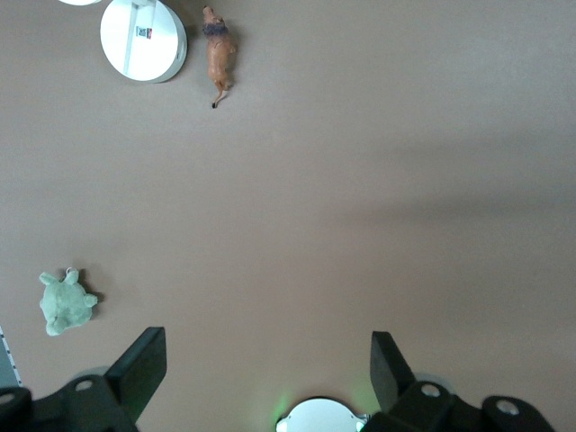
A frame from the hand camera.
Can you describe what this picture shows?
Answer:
A plain beige-grey surface seen from above holds a pale green plush toy, a brown animal figure and a round white object, with black gripper fingers at the bottom edge.
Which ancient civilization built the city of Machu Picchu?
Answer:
The Inca built Machu Picchu.
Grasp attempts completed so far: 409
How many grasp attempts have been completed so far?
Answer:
409 grasp attempts
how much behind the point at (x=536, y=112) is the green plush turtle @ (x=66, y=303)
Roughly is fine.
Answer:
12 cm.
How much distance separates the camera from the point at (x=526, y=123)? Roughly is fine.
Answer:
52 cm.
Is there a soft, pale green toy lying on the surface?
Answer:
Yes, there is
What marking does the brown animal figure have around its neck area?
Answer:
A dark band
